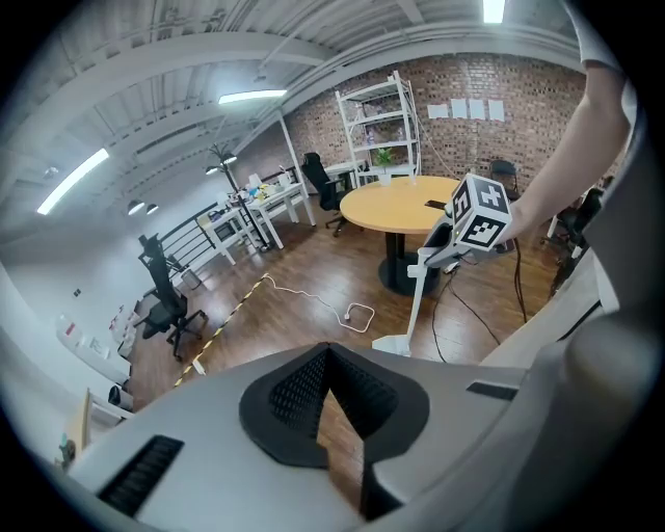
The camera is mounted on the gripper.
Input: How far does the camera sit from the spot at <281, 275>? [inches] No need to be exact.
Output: ~72 in
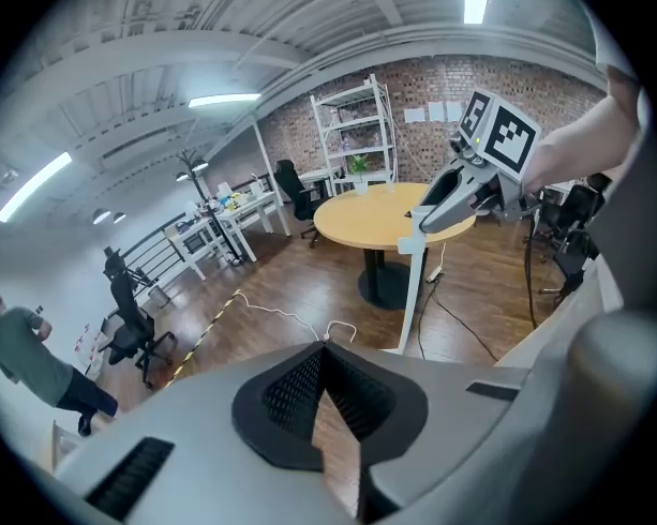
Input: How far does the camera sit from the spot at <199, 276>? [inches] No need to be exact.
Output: ~86 in
